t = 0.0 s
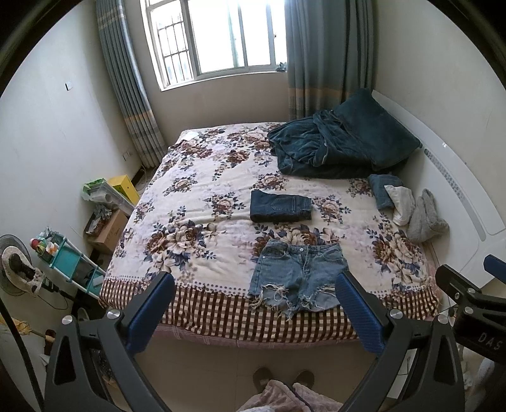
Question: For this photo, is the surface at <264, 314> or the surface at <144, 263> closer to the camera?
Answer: the surface at <264, 314>

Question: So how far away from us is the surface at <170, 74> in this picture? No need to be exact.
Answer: approx. 1641 millimeters

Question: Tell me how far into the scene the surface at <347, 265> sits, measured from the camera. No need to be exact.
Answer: approx. 763 millimeters

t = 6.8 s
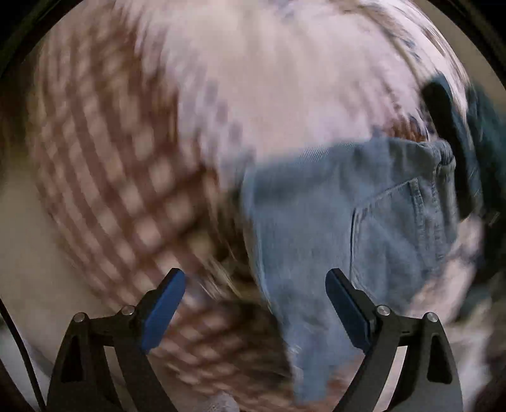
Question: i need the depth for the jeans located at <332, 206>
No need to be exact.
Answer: approx. 166 millimeters

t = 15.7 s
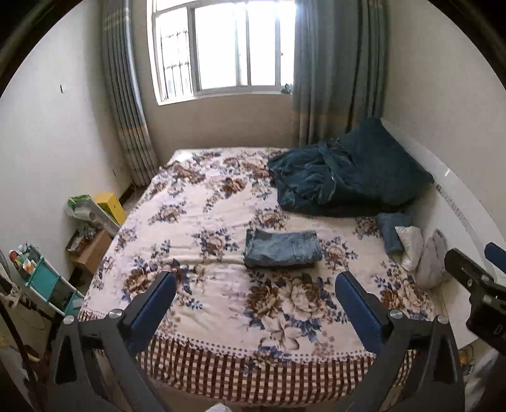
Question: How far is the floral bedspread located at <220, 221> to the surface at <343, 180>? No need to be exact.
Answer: approx. 708 millimeters

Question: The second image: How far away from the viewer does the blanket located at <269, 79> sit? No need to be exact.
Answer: approx. 150 millimeters

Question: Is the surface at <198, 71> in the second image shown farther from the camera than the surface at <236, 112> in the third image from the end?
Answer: no

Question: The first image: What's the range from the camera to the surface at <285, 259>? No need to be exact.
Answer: approx. 816 millimeters

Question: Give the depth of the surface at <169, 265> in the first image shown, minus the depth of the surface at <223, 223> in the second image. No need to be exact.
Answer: 677 millimeters

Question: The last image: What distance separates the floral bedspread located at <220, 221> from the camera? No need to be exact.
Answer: approx. 1009 millimeters

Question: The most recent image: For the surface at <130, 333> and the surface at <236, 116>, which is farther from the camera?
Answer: the surface at <236, 116>

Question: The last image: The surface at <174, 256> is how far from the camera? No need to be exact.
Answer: approx. 846 millimeters

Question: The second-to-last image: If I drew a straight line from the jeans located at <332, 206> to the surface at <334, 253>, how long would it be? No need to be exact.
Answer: approx. 44 millimeters

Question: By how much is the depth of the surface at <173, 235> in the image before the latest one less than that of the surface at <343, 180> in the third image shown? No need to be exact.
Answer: 848 millimeters

